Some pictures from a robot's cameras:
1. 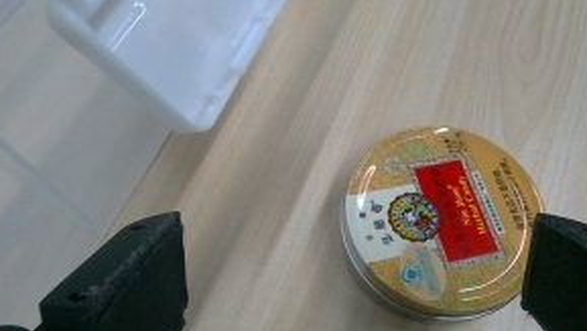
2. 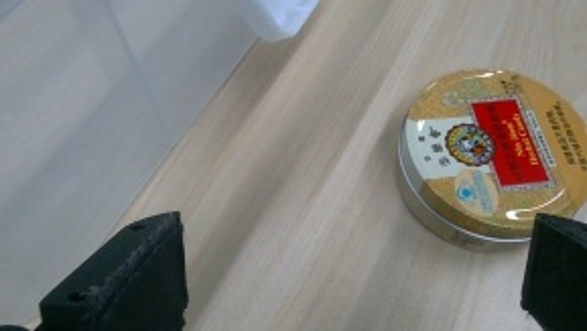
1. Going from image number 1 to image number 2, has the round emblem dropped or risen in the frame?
risen
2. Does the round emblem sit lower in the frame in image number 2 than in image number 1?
no
